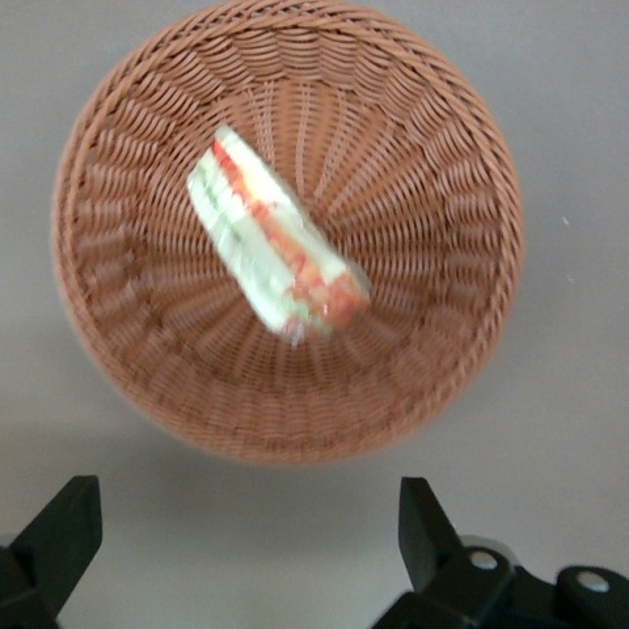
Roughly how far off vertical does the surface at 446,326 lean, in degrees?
33
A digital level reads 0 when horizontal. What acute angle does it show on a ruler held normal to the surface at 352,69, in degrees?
27
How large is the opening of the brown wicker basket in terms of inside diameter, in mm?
275
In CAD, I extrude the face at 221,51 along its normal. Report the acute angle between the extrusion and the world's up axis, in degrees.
60
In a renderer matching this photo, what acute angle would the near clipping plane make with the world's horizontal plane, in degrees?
18
